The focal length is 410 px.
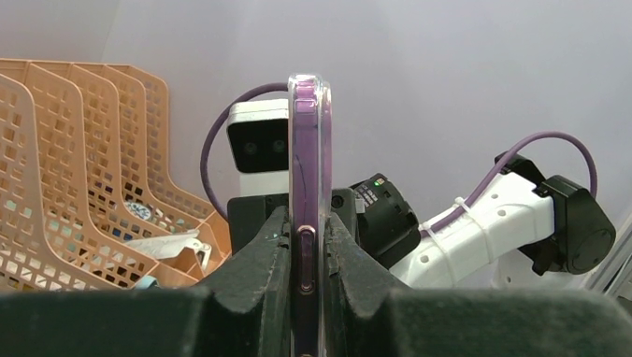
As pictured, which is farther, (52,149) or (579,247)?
(52,149)

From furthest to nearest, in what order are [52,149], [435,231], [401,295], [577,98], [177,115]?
[177,115]
[577,98]
[52,149]
[435,231]
[401,295]

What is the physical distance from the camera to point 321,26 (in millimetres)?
710

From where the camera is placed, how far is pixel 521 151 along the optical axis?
0.72 m

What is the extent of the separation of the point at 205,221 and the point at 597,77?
72.2 cm

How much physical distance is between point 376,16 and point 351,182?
30.2 cm

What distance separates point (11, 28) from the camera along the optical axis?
560 millimetres

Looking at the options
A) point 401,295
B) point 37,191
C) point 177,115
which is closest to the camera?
point 401,295

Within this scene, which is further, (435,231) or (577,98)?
(577,98)

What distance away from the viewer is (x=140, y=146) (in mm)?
701

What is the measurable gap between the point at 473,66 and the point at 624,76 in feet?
0.81

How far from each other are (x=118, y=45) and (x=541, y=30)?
76.4cm

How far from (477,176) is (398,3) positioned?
33.9 centimetres

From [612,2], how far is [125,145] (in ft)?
2.77

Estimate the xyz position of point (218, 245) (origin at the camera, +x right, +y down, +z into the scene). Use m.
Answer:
(-0.189, 0.129, 0.784)

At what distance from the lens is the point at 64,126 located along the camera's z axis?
0.54 metres

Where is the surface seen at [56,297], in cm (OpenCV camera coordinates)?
(-2.2, 1.0, 3.4)

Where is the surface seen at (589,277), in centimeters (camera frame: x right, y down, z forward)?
(50.7, 18.3, 74.8)

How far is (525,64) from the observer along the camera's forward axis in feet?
2.24

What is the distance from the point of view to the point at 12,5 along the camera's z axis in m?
0.55

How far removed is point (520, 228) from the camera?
1.245ft

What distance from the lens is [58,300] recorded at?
0.03 meters

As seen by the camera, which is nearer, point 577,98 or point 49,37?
point 49,37
